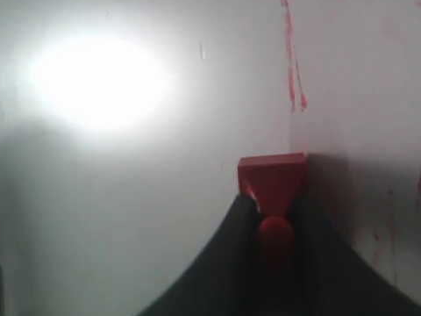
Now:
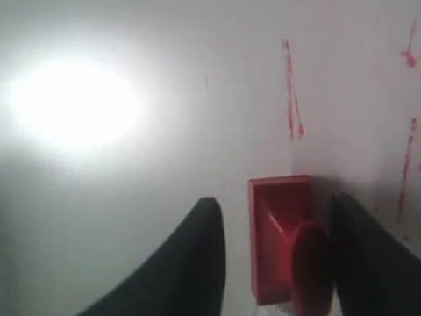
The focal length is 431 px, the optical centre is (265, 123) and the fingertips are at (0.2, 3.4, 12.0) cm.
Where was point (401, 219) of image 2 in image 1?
out of view
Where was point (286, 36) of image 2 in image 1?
out of view
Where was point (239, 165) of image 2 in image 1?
[236, 142]
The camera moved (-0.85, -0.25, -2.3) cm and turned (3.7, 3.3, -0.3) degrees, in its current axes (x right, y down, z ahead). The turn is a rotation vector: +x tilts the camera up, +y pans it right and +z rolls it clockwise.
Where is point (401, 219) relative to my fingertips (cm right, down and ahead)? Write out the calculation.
In image 1: out of view, so can't triangulate
Depth ≈ 12.7 cm
Right of the camera = (x - centre x) * depth / focal length = (401 - 265) * 12.7 / 431 = 4.0 cm
Down from the camera = (y - centre y) * depth / focal length = (219 - 123) * 12.7 / 431 = 2.8 cm
Offset = (right, down, depth) - fingertips = (4.0, 2.8, 12.7) - (0.2, 3.4, 12.0) = (3.8, -0.6, 0.7) cm
Would the fingertips close on that exact spot? maybe
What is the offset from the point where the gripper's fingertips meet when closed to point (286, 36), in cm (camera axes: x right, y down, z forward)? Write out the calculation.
In image 1: out of view, so can't triangulate
Depth ≈ 15.4 cm
Right of the camera = (x - centre x) * depth / focal length = (286 - 265) * 15.4 / 431 = 0.8 cm
Down from the camera = (y - centre y) * depth / focal length = (36 - 123) * 15.4 / 431 = -3.1 cm
Offset = (right, down, depth) - fingertips = (0.8, -3.1, 15.4) - (0.2, 3.4, 12.0) = (0.6, -6.5, 3.4) cm
Would the fingertips close on that exact spot? no
